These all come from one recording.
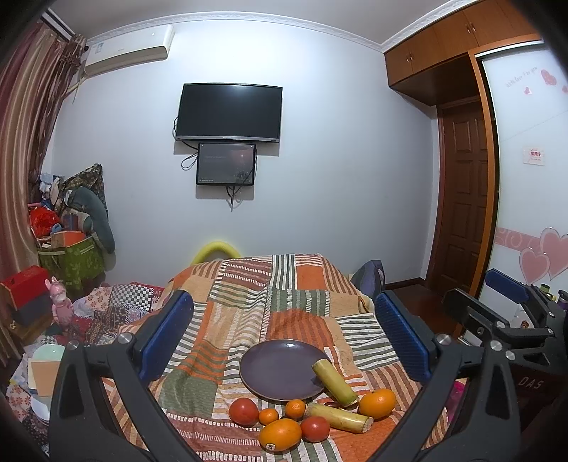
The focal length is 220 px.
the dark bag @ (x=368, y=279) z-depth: 1.59 m
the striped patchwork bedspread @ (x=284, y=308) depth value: 0.63 m
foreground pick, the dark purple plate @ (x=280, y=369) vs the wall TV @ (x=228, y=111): the dark purple plate
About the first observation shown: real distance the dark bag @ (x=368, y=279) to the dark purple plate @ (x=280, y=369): 1.37 m
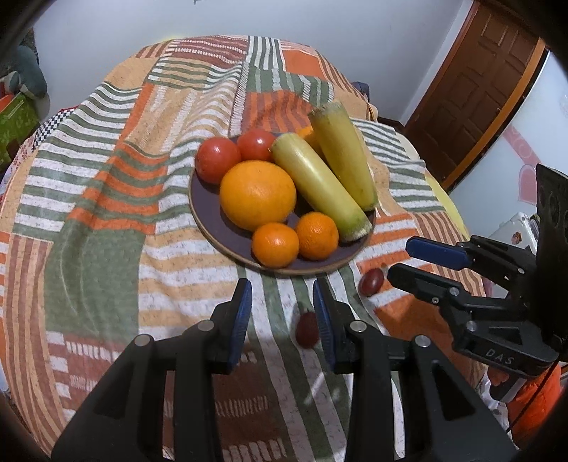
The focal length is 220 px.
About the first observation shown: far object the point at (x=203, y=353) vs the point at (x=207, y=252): the point at (x=207, y=252)
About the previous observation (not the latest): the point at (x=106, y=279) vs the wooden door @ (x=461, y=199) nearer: the point at (x=106, y=279)
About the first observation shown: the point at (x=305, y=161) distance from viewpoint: 1.54 m
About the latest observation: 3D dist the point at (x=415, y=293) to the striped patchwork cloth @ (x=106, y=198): 0.27 m
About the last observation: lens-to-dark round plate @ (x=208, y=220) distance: 0.17 m
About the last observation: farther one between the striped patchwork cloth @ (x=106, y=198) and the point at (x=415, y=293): the striped patchwork cloth @ (x=106, y=198)
